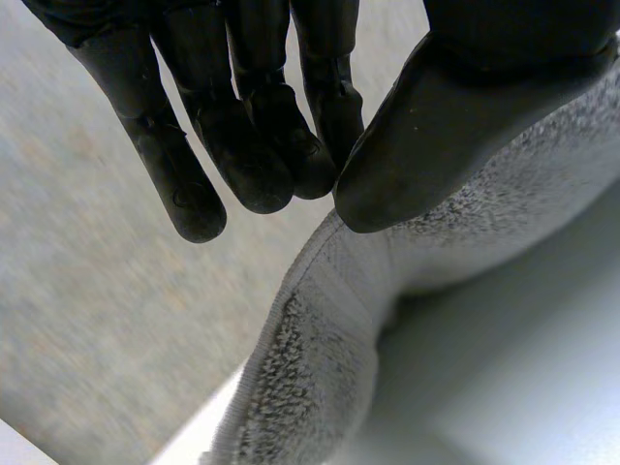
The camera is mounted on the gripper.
Input: For this image, determine the depth of point (x=132, y=203). Use cm. Just the number.
Output: 56.8
Input: Tell me the distance between the camera and point (x=68, y=279). Use cm. Just the number.
Output: 53.5
Input: So how far away from us is point (x=175, y=323) in this picture in cm? Just the number.
Output: 58.2
Input: Is the separation between point (x=88, y=169) and the camera under 30 cm? Return a boolean.
Output: False
Input: If I'm looking through this camera, how far away is point (x=65, y=320) in cm? Just the number.
Output: 53.2
Input: Check whether the distance from the camera to point (x=153, y=246) exceeds 77 cm. Return a boolean.
Output: False
